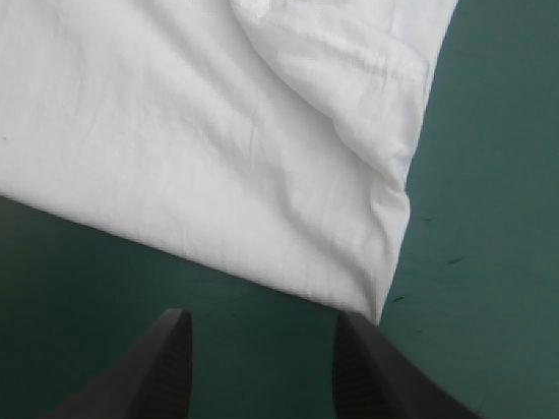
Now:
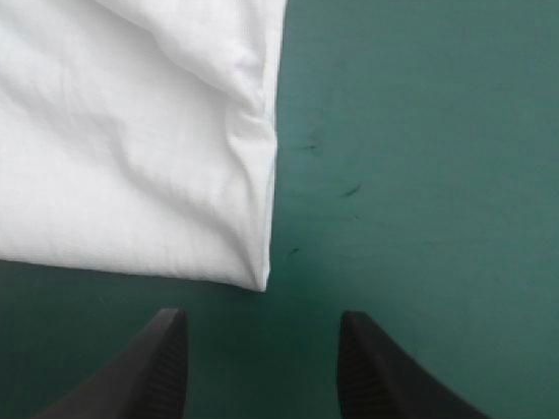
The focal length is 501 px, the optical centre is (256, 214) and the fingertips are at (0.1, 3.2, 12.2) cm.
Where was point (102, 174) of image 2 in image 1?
[266, 209]
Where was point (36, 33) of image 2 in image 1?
[238, 97]
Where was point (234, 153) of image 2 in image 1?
[376, 216]
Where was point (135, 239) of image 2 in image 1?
[284, 264]
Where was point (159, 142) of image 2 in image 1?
[314, 195]
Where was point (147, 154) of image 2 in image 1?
[305, 202]
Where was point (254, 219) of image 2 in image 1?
[387, 270]
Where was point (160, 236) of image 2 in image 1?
[303, 265]
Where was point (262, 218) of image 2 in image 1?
[392, 270]
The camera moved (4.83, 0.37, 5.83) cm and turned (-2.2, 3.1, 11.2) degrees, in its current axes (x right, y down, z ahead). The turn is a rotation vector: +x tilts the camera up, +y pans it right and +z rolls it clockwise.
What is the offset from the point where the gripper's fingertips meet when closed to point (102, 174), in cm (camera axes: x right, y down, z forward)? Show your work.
In image 1: (266, 209)
Lens distortion: small
Corrected for the turn = (266, 209) rotated by (2.2, -3.1, -11.2) degrees = (236, 191)
Shift in x = 236 − 102 = 134 px
Pixels from centre = 236 − 256 = -20 px
Depth = (focal length × move right − pixels from centre × move ahead) ÷ shift = (501 × 4.83 − (-20) × 5.83) ÷ 134 = (2419.83 − (-116.6)) ÷ 134 = 2536.43 ÷ 134 = 18.9 cm
Right of the camera = (x − centre x) × depth ÷ focal length = (102 − 256) × 18.9 ÷ 501 = -5.8 cm
Down from the camera = (y − centre y) × depth ÷ focal length = (174 − 214) × 18.9 ÷ 501 = -1.5 cm
Offset = (right, down, depth) − fingertips = (-5.8, -1.5, 18.9) − (0.1, 3.2, 12.2) = (-5.9, -4.7, 6.7) cm
Between the fingers? no
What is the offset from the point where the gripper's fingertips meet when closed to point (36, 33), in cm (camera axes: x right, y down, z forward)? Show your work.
In image 1: (238, 97)
Lens distortion: small
Corrected for the turn = (238, 97) rotated by (2.2, -3.1, -11.2) degrees = (186, 85)
Shift in x = 186 − 36 = 150 px
Pixels from centre = 186 − 256 = -70 px
Depth = (focal length × move right − pixels from centre × move ahead) ÷ shift = (501 × 4.83 − (-70) × 5.83) ÷ 150 = (2419.83 − (-408.1)) ÷ 150 = 2827.93 ÷ 150 = 18.9 cm
Right of the camera = (x − centre x) × depth ÷ focal length = (36 − 256) × 18.9 ÷ 501 = -8.3 cm
Down from the camera = (y − centre y) × depth ÷ focal length = (33 − 214) × 18.9 ÷ 501 = -6.8 cm
Offset = (right, down, depth) − fingertips = (-8.3, -6.8, 18.9) − (0.1, 3.2, 12.2) = (-8.4, -10.0, 6.7) cm
Between the fingers? no
